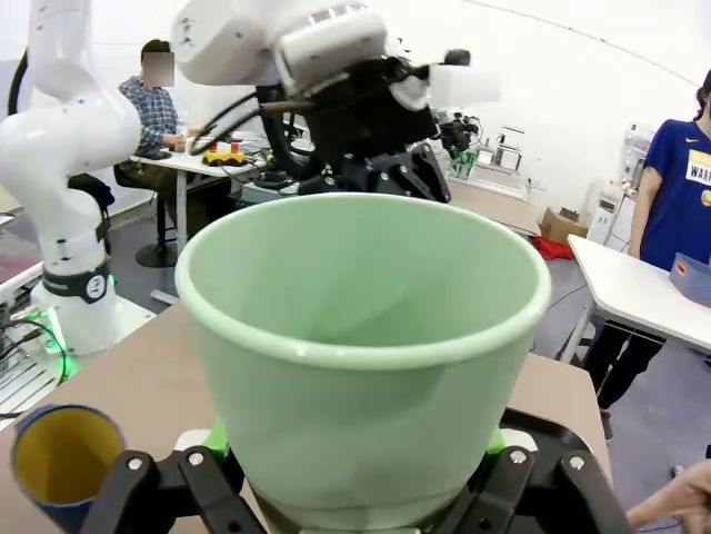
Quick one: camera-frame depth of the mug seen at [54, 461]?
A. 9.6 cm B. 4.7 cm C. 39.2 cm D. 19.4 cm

D

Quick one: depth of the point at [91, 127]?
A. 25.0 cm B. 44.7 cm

B

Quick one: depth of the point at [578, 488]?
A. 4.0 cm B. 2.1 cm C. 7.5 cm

C

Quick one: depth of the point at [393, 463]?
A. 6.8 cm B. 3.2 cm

A

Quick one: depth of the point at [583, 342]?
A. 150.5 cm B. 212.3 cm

B

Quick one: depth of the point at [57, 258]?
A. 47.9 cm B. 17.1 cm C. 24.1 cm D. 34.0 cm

A

